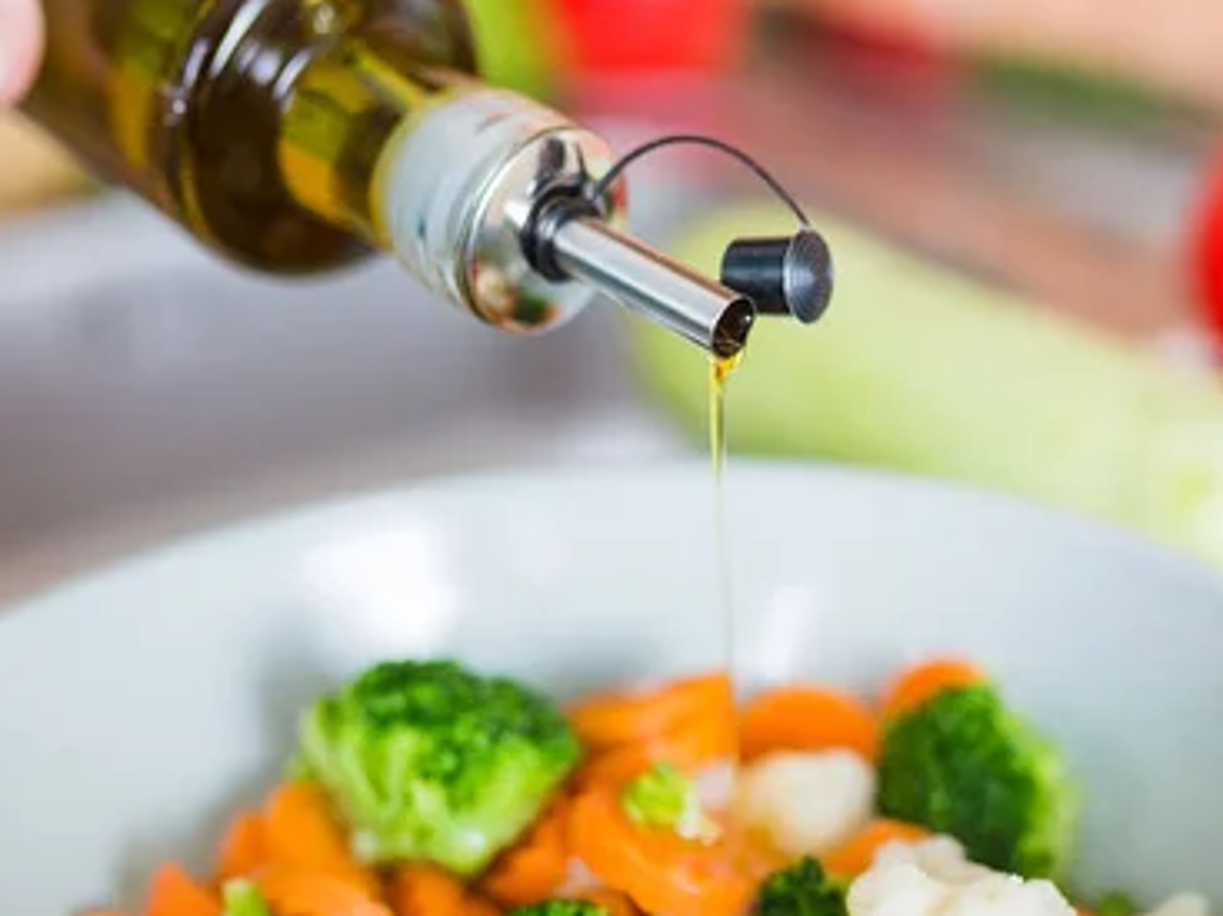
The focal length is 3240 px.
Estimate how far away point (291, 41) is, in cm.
51.6
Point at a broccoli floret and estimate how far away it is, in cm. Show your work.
Location: (438, 761)
Edge pixels: (301, 751), (571, 771)
Size in pixels = sqrt((571 - 301)^2 + (771 - 751)^2) = 271 px
Actual size ≈ 4.2 cm
Depth = focal length * actual size / size in pixels = 3240 * 4.2 / 271 = 50.2 cm
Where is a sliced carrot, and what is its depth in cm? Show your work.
Location: (661, 864)
Edge pixels: (568, 817), (744, 911)
Size in pixels = sqrt((744 - 568)^2 + (911 - 817)^2) = 200 px
Actual size ≈ 3.0 cm
Depth = focal length * actual size / size in pixels = 3240 * 3.0 / 200 = 48.6 cm
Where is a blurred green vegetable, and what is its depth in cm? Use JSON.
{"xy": [1054, 421], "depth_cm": 62.4}
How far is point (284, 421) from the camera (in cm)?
88.9
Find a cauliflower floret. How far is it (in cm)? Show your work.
Location: (804, 797)
Edge pixels: (734, 807), (871, 794)
Size in pixels = sqrt((871 - 734)^2 + (807 - 794)^2) = 138 px
Actual size ≈ 2.1 cm
Depth = focal length * actual size / size in pixels = 3240 * 2.1 / 138 = 49.3 cm
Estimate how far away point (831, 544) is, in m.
0.537
